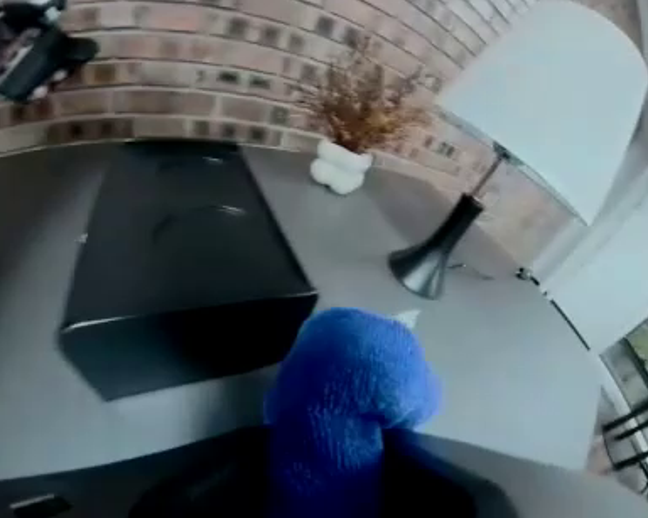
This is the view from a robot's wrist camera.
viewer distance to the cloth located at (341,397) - 0.073 m.
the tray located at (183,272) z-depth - 0.134 m.
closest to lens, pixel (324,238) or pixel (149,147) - Pixel (149,147).
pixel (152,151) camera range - 0.234 m.
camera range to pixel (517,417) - 0.225 m.
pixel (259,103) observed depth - 0.589 m.
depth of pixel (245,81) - 0.540 m.
